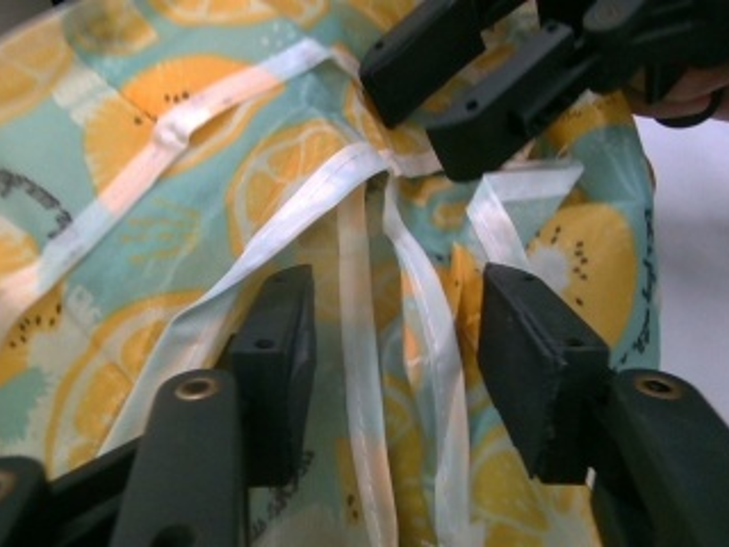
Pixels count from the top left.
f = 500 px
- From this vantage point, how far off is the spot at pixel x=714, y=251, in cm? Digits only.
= 25.7
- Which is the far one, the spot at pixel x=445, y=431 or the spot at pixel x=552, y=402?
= spot at pixel x=445, y=431
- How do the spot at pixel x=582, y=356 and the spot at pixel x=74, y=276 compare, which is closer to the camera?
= spot at pixel x=582, y=356
